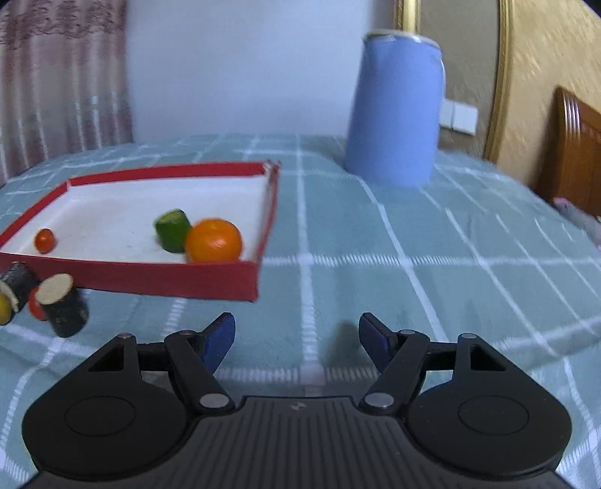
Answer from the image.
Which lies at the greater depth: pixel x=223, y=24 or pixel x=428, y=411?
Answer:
Pixel x=223, y=24 lies farther out.
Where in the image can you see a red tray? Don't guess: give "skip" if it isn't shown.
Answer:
x=131, y=276
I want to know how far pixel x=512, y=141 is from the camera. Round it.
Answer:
The depth is 0.71 m.
